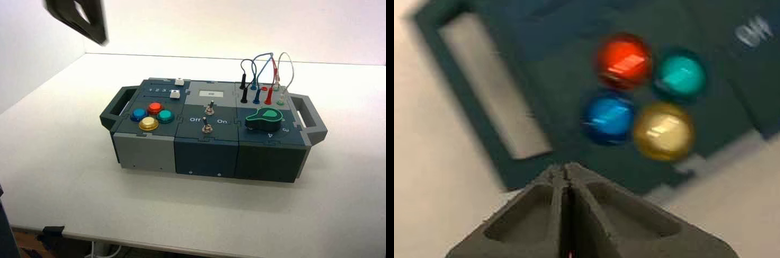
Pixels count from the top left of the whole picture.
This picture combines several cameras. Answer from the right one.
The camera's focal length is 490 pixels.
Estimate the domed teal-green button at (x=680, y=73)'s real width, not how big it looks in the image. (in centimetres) 2.7 centimetres
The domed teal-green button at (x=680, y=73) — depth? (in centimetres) 27.4 centimetres
